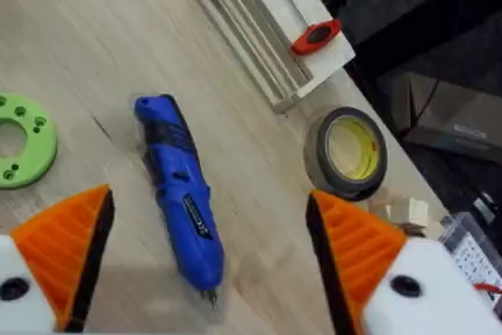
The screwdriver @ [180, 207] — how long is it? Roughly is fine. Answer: 0.22 m
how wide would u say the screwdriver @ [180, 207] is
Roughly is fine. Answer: 0.05 m
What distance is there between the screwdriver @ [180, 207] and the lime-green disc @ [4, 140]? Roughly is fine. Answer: 0.18 m
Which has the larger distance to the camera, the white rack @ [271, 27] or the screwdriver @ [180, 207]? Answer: The white rack
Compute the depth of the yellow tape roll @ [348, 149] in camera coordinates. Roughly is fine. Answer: 0.54 m
